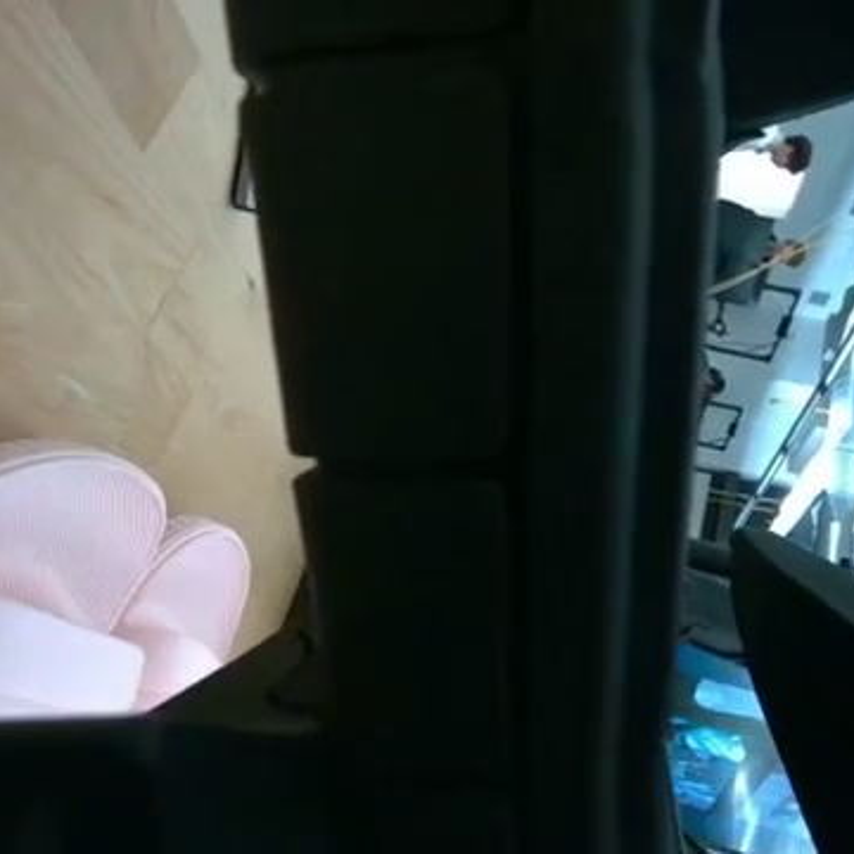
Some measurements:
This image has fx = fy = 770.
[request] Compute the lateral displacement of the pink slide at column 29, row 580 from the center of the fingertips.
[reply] Left: 161 mm.
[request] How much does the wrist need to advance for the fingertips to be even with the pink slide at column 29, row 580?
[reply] 102 mm.
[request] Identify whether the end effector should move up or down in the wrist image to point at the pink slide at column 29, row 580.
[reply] Down.
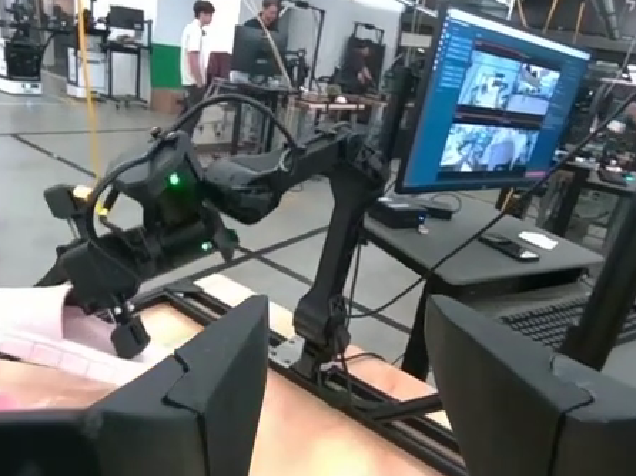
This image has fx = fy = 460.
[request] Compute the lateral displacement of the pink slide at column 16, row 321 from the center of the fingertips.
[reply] Left: 281 mm.
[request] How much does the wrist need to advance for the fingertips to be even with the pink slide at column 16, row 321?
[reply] 272 mm.
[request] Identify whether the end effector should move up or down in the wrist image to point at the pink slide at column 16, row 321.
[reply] Down.
